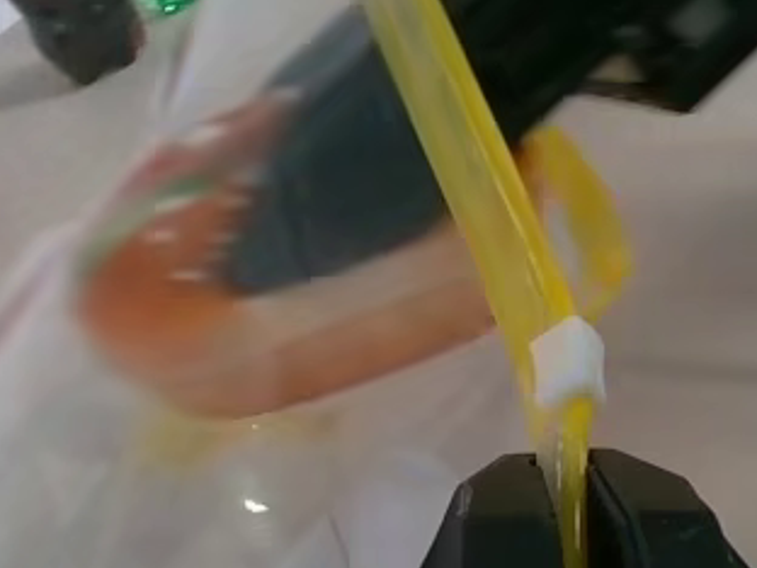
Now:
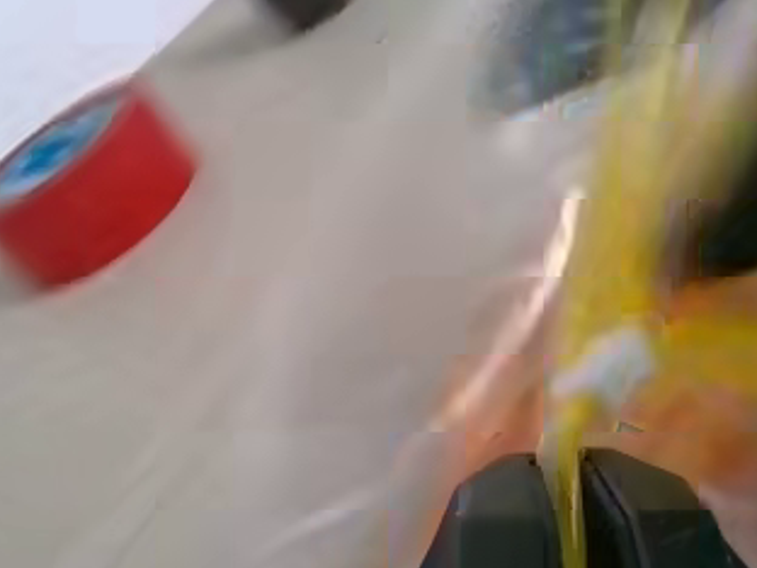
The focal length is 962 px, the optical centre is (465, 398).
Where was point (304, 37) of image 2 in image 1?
[88, 88]
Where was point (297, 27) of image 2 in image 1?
[80, 78]
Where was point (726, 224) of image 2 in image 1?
moved
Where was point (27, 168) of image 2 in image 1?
out of view
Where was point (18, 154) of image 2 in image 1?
out of view
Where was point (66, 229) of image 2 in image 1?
out of view
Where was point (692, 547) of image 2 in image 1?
on the gripper
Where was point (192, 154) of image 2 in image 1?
out of view
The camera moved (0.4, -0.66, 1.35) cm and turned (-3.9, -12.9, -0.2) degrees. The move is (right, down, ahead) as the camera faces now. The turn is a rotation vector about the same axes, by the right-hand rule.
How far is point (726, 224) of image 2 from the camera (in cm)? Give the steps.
Match in image 1: it moved, so can't triangulate
Depth by eye ≈ 10.2 cm
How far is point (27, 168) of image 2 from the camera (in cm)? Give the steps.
Match in image 1: out of view, so can't triangulate
Depth by eye ≈ 45.8 cm
